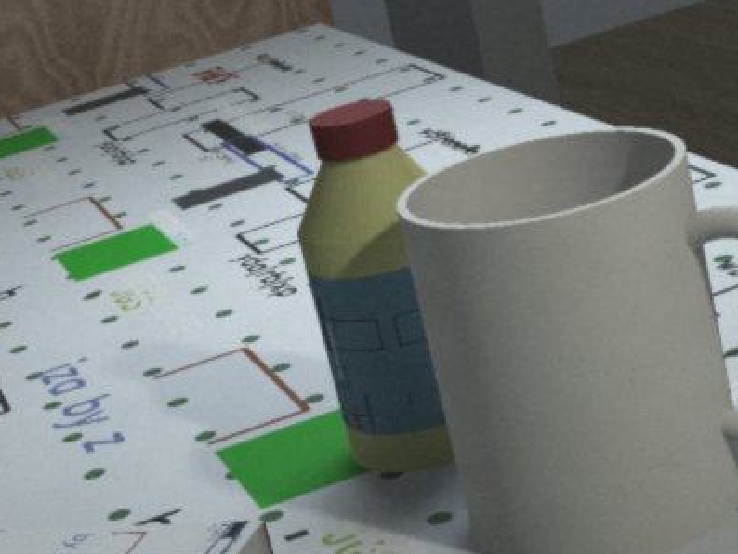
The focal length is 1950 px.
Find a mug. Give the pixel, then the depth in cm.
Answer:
[593, 344], 58.4 cm

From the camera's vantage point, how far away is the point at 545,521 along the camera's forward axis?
1.994 ft

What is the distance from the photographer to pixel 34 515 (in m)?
0.745

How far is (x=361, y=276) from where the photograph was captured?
68.4 centimetres

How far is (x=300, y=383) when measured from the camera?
815 mm

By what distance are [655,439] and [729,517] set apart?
0.044 meters

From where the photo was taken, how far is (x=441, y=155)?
1103mm

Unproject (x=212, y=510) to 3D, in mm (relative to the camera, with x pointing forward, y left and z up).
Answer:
(713, 57, -86)

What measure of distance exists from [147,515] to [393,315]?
123 millimetres

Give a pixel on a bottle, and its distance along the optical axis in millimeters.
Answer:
(370, 290), 685 millimeters

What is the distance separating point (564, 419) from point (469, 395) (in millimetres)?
32

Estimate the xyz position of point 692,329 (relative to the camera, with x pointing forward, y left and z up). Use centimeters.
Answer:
(60.0, -9.8, -1.6)

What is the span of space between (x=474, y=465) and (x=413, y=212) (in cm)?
8.3

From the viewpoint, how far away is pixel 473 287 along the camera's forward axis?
0.587m

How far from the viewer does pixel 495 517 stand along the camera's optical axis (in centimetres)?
62.1

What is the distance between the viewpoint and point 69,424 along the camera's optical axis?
83.0 cm
